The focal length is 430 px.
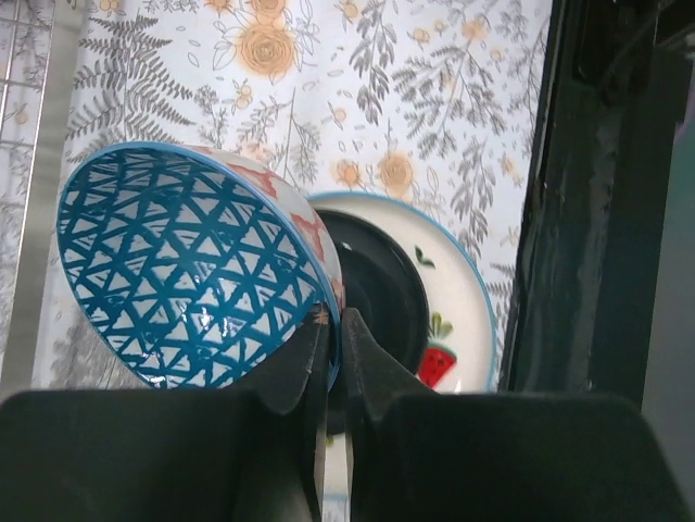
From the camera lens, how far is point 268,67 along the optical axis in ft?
1.101

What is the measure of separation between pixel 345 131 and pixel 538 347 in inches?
9.44

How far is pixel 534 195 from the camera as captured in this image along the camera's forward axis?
14.27 inches

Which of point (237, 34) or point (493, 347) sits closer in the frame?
point (493, 347)

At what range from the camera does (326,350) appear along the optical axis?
11.2cm

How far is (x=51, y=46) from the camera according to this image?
11.36 inches

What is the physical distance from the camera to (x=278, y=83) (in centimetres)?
33.6

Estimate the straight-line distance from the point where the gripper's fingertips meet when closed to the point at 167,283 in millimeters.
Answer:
88

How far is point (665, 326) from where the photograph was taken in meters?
0.373

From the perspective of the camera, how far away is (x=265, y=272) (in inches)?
7.47

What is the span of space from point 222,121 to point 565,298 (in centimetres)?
31.8

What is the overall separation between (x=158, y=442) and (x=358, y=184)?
1.052 ft

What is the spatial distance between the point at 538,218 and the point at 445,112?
0.119m

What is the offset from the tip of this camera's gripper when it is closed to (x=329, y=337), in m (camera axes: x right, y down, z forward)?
(-0.001, 0.003, -0.026)

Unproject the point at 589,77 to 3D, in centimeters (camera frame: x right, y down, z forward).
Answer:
(22.2, -16.6, 37.4)

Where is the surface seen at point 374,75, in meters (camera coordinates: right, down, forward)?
(0.029, -0.155, 0.347)

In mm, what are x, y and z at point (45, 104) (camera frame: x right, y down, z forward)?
(-206, -112, 295)

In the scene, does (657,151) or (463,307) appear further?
(657,151)

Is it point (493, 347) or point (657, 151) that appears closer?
point (493, 347)

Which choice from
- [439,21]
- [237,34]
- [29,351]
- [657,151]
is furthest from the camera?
[657,151]

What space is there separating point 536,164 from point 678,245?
0.153 m

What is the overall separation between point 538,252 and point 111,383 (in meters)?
0.353

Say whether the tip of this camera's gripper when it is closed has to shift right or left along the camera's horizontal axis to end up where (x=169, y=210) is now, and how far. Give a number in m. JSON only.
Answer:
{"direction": "left", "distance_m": 0.070}

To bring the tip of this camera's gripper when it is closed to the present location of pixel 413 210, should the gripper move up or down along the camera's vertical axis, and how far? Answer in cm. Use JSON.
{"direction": "up", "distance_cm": 5.5}

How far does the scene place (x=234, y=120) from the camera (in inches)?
12.98

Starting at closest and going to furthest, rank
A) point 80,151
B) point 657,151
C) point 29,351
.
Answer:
point 29,351, point 80,151, point 657,151

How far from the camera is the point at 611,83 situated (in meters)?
0.377
